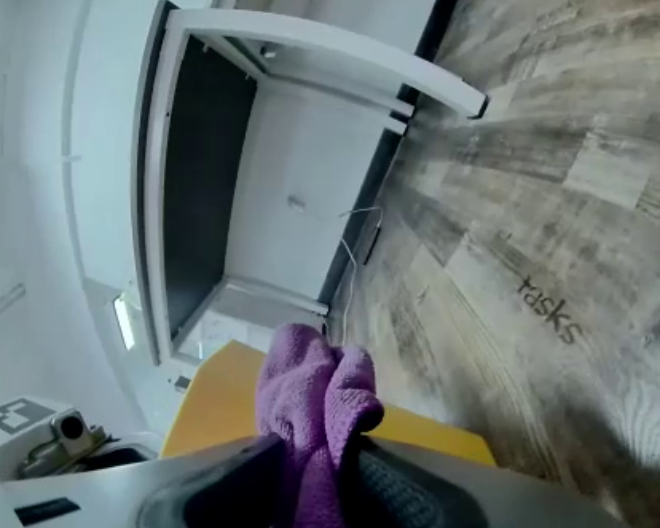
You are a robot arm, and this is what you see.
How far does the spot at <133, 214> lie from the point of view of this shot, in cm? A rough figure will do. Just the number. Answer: 55
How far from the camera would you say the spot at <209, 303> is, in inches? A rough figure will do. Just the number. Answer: 48
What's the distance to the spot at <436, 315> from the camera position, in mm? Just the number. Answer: 407
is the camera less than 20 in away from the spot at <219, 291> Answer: No.
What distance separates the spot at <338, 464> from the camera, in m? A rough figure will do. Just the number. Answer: 0.07
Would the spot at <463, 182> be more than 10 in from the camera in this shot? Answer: Yes.
